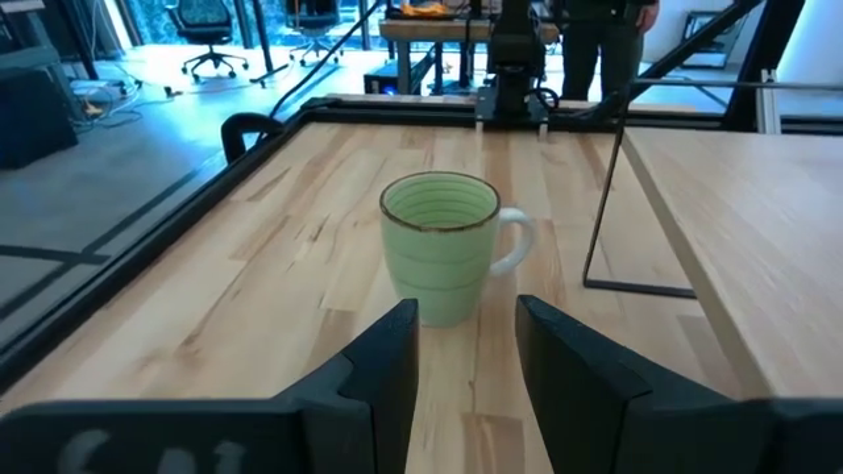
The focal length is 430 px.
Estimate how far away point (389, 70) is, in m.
2.595
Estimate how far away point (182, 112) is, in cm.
343.1
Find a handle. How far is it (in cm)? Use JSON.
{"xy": [514, 216], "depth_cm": 33.5}
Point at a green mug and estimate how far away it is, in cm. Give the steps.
Position in the image: (443, 216)
Endpoints: (394, 286), (491, 185)
Size in the image = √((491 - 394)² + (286 - 185)²) = 140 px
True size ≈ 10.5 cm
Distance from the camera = focal length · true size / size in the image = 430 · 10.5 / 140 = 32.2 cm
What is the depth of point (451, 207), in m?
0.340
